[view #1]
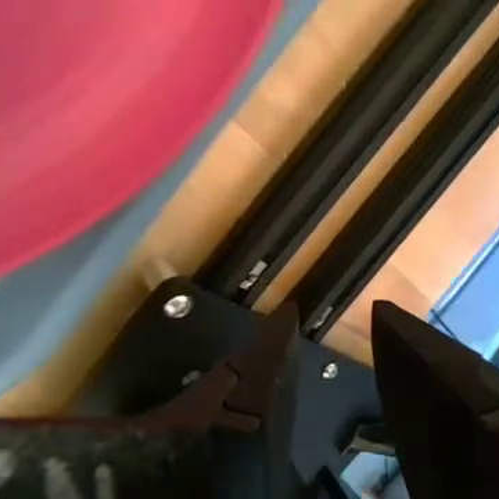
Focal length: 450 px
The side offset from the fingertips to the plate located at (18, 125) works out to 9 cm to the left.
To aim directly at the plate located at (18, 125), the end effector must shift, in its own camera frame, up.
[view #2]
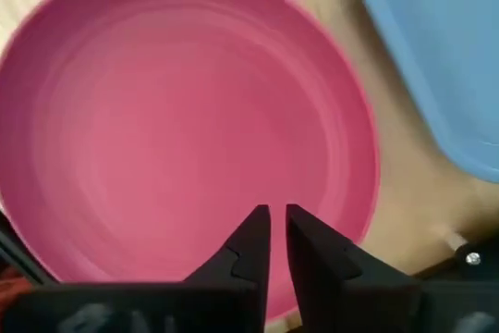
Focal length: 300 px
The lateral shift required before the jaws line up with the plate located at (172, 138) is 7 cm to the left.
